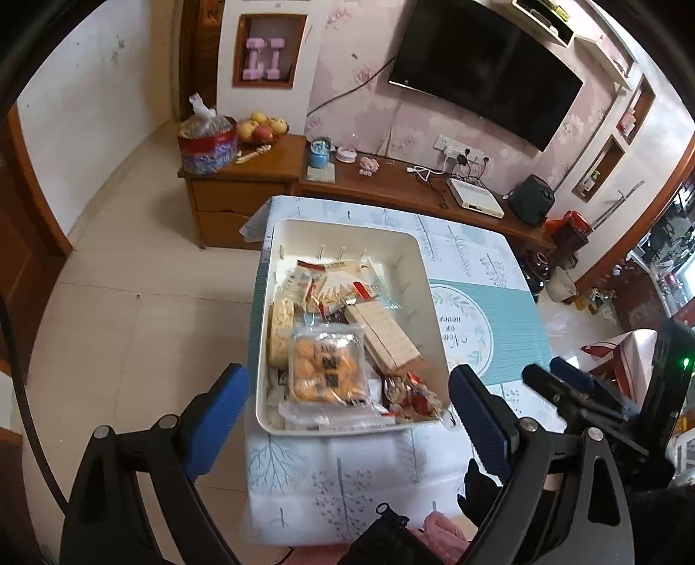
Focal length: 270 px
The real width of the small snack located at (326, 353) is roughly 3.1in.
